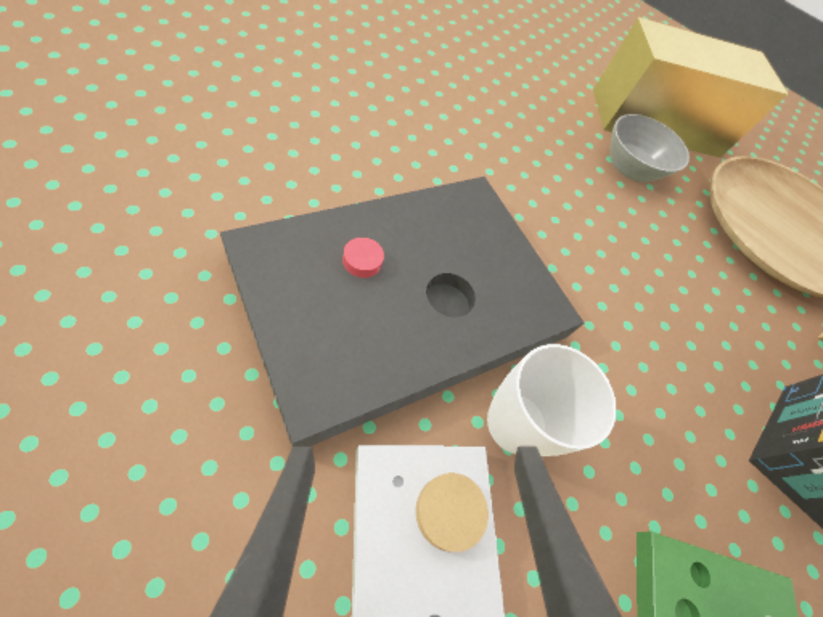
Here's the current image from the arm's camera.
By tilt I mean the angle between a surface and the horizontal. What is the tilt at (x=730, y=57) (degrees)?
0°
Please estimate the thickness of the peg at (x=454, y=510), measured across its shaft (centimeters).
3.4 centimeters
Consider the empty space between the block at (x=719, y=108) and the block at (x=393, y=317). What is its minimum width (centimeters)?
18.1 centimeters
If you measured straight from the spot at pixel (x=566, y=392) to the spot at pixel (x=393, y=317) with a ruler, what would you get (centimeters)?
10.4 centimeters
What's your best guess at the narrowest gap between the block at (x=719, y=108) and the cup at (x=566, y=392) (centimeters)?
29.4 centimeters
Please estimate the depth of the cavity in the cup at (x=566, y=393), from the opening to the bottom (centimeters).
5.5 centimeters
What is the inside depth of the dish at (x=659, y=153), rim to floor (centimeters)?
2.3 centimeters
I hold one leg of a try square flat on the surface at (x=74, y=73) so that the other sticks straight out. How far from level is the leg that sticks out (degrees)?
90°
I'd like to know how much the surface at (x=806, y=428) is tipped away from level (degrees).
90°
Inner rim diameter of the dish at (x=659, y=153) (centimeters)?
6.8 centimeters
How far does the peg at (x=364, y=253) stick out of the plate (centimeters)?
0.8 centimeters
